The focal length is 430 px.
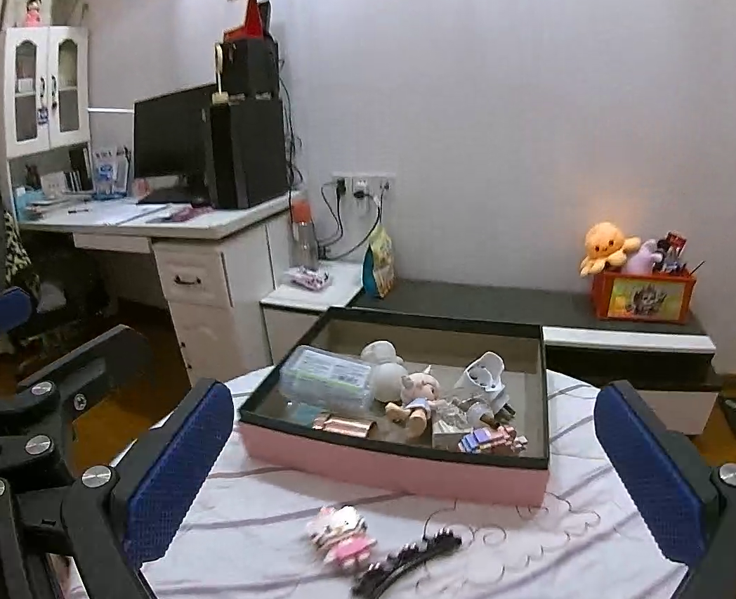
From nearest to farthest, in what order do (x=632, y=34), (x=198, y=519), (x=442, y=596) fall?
(x=442, y=596), (x=198, y=519), (x=632, y=34)

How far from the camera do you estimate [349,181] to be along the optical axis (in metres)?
1.515

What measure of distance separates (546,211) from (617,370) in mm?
570

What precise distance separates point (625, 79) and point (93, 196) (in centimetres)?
247.9

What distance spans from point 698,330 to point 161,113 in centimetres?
212.2

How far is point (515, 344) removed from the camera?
0.499 meters

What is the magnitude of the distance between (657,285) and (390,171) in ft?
3.161

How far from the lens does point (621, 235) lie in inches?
44.81

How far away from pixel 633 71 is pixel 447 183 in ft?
2.450

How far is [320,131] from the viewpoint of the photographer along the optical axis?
1.487m

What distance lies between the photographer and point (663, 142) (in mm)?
1090

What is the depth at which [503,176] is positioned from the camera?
133.2 centimetres

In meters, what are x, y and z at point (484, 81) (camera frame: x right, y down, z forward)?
(0.367, -0.697, 1.229)

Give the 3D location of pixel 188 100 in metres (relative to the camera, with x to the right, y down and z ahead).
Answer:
(-0.720, -0.751, 1.463)

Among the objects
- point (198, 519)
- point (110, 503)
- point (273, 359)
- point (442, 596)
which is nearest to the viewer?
point (110, 503)

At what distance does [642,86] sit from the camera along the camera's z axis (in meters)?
1.050

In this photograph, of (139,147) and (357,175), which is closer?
(357,175)

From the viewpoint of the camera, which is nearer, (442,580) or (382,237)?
(442,580)

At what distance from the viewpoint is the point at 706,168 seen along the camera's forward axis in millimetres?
1060

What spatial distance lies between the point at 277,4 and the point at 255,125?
548 millimetres

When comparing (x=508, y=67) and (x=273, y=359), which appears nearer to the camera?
(x=508, y=67)

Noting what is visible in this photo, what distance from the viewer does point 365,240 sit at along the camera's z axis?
62.21 inches

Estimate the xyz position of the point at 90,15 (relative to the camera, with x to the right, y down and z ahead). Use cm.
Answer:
(-163.6, -153.1, 167.9)
